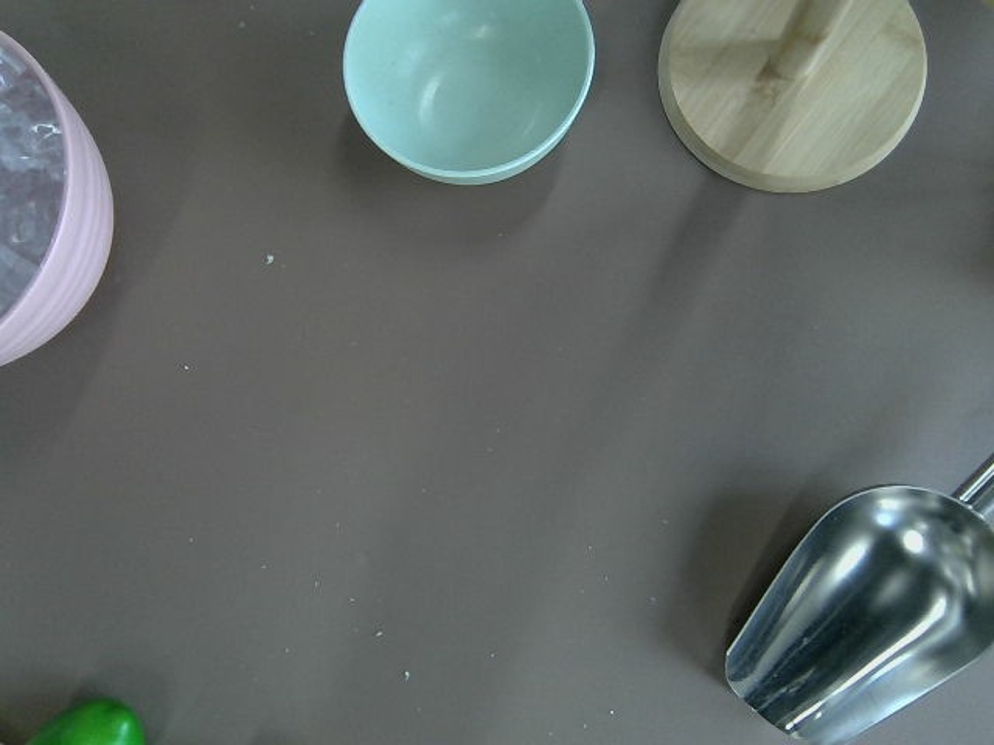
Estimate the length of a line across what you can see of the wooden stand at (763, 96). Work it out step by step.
True size ≈ 14.4 cm
Edges: (662, 96), (921, 96)
Size in the image = 921 − 662 = 259 px
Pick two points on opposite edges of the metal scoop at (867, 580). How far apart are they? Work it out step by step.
True size ≈ 9.7 cm
Edges: (825, 516), (937, 684)
Size in the image = √((937 − 825)² + (684 − 516)²) = 202 px
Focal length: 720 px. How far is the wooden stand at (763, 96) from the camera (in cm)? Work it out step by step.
Distance from the camera = focal length × true size / size in the image = 720 × 14.4 / 259 = 40.0 cm
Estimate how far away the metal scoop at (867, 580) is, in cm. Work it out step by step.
Distance from the camera = focal length × true size / size in the image = 720 × 9.7 / 202 = 34.6 cm
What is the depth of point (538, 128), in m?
0.411
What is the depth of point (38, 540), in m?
0.424
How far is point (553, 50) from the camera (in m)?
0.401
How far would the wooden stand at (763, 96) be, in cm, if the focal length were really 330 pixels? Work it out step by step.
Distance from the camera = focal length × true size / size in the image = 330 × 14.4 / 259 = 18.3 cm
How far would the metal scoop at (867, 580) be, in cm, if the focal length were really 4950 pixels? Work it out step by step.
Distance from the camera = focal length × true size / size in the image = 4950 × 9.7 / 202 = 237.7 cm
